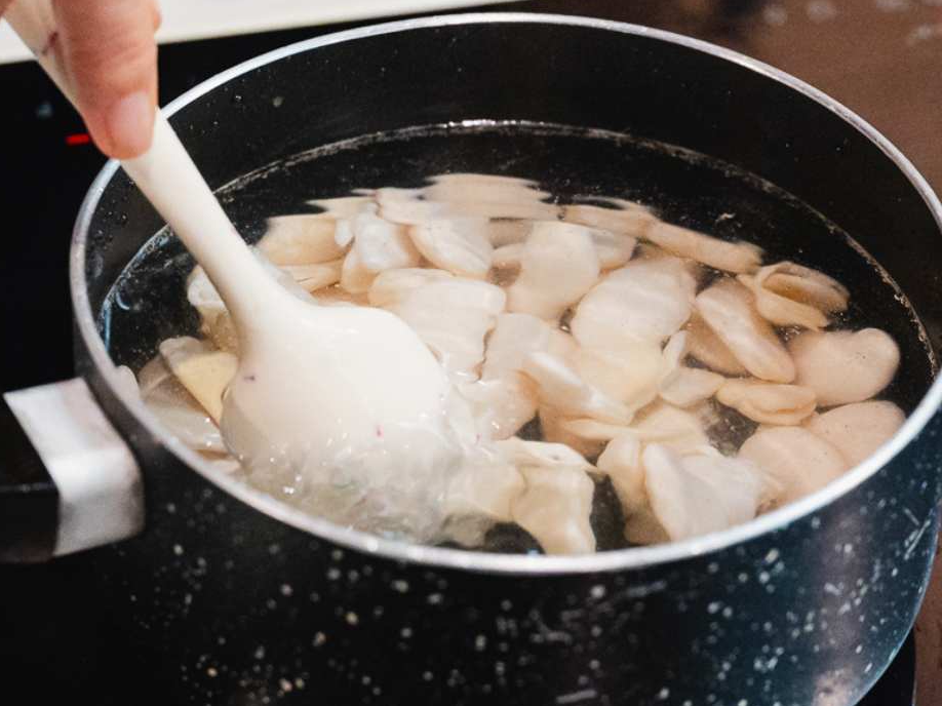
The white bean at (794,461): how wide? In cm, please. Number only.
1.6
